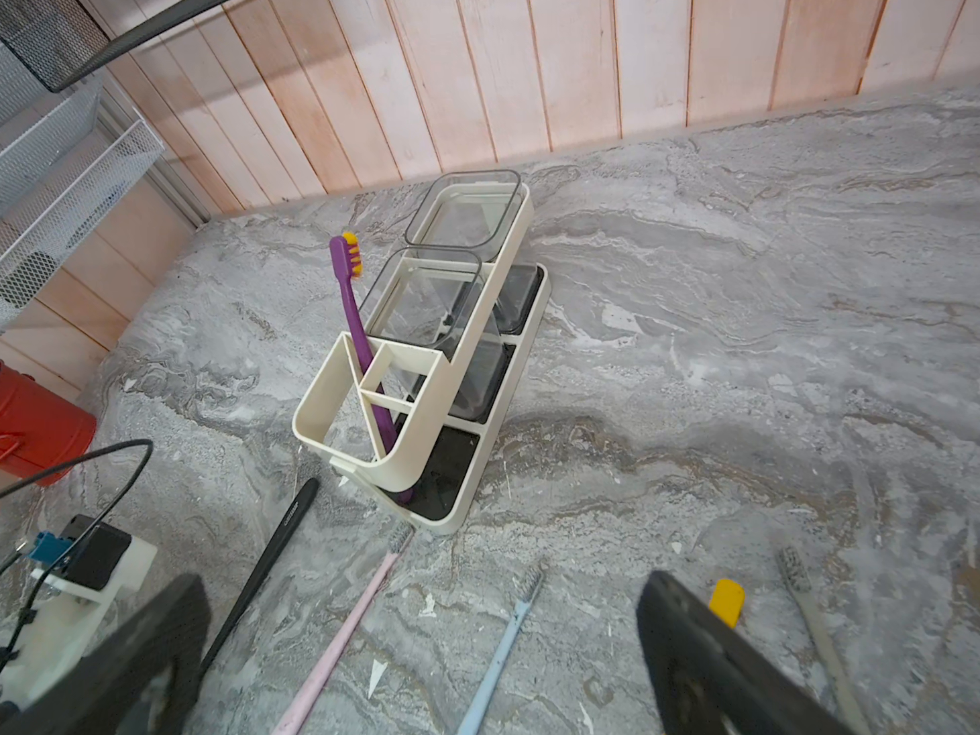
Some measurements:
Is the black toothbrush at (266, 560) positioned to the left or right of the gripper in this frame? Answer in a sentence. For alignment with the black toothbrush at (266, 560), the direction of travel is left.
Which way should I jog the tool to line it up with the purple toothbrush at (358, 324), left or right? Answer in a sentence. With the gripper as reference, the purple toothbrush at (358, 324) sits to the left.
how much do we shift the wrist sideways to center the fingers on the cream toothbrush holder at (413, 429)
(Unit: centimeters) Answer in a sentence. Compared with the fingertips, the cream toothbrush holder at (413, 429) sits off to the side by 0.9 centimetres left.
Would the gripper still be short of the purple toothbrush at (358, 324) after advancing 15 centimetres in the direction it points? Answer yes or no. Yes
